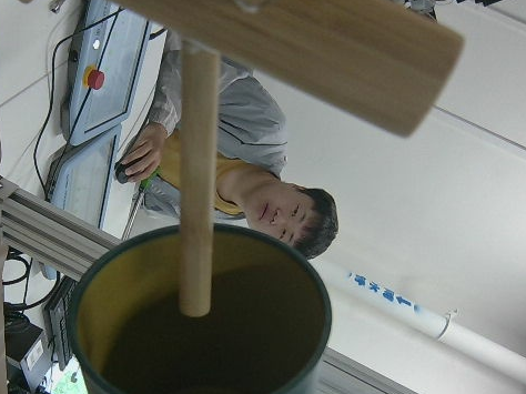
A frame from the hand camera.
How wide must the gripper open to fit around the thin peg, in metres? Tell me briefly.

Approximately 0.010 meters.

